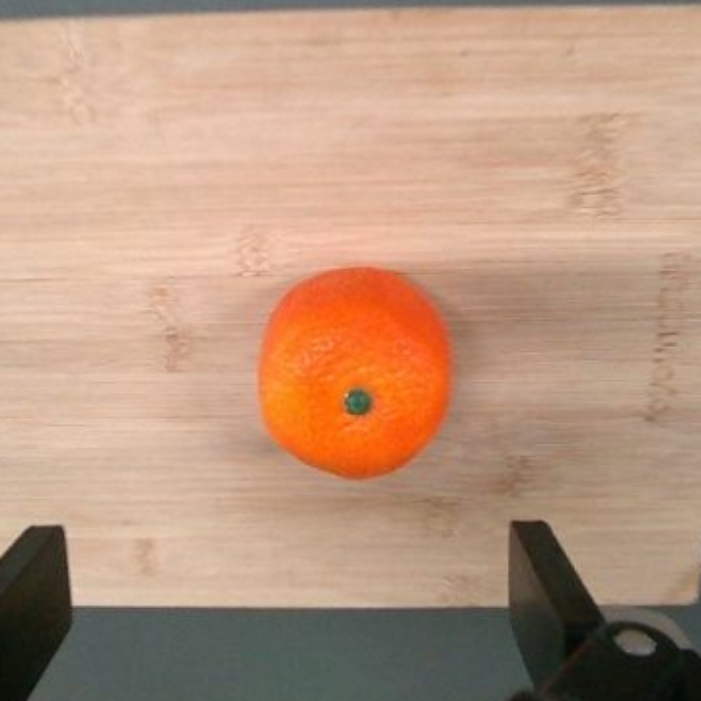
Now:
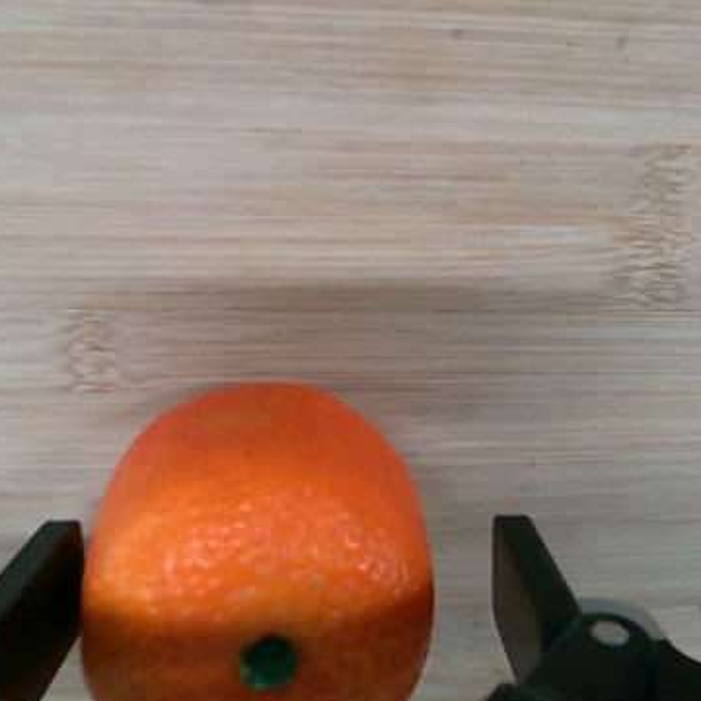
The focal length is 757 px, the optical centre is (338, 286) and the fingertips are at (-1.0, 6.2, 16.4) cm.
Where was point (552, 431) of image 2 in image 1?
[536, 298]
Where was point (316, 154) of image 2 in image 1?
[381, 130]
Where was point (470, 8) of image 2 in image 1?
[472, 37]
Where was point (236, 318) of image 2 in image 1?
[337, 230]
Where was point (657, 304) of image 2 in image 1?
[602, 216]
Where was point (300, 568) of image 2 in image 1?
[372, 351]
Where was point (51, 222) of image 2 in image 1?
[229, 177]
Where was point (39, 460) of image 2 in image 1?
[224, 318]
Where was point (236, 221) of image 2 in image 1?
[335, 172]
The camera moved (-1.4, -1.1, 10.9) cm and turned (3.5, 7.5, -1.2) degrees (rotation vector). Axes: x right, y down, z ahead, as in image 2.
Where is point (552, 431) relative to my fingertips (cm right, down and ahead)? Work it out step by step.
Match in image 1: (536, 298)
Lens distortion: small
Corrected for the turn = (536, 298) rotated by (-3.5, -7.5, 1.2) degrees = (433, 347)
Shift in x = 433 - 552 = -119 px
Pixels from centre = 433 - 338 = 95 px
Depth = (focal length * move right - pixels from centre * move ahead) / shift = (757 * (-1.4) - 95 * 10.9) / (-119) = (-1059.8 - 1035.5) / (-119) = -2095.3 / (-119) = 17.6 cm
Right of the camera = (x - centre x) * depth / focal length = (552 - 338) * 17.6 / 757 = 5.0 cm
Down from the camera = (y - centre y) * depth / focal length = (431 - 286) * 17.6 / 757 = 3.4 cm
From the fingertips = (right, down, depth) - fingertips = (5.0, 3.4, 17.6) - (-1.0, 6.2, 16.4) = (6.0, -2.8, 1.2) cm
Between the fingers? no
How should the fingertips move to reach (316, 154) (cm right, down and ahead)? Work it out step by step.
Match in image 1: (381, 130)
Lens distortion: small
Corrected for the turn = (381, 130) rotated by (-3.5, -7.5, 1.2) degrees = (285, 177)
Shift in x = 285 - 316 = -31 px
Pixels from centre = 285 - 338 = -53 px
Depth = (focal length * move right - pixels from centre * move ahead) / shift = (757 * (-1.4) - (-53) * 10.9) / (-31) = (-1059.8 - (-577.7)) / (-31) = -482.1 / (-31) = 15.6 cm
Right of the camera = (x - centre x) * depth / focal length = (316 - 338) * 15.6 / 757 = -0.5 cm
Down from the camera = (y - centre y) * depth / focal length = (154 - 286) * 15.6 / 757 = -2.7 cm
From the fingertips = (right, down, depth) - fingertips = (-0.5, -2.7, 15.6) - (-1.0, 6.2, 16.4) = (0.5, -8.9, -0.8) cm
Between the fingers? no
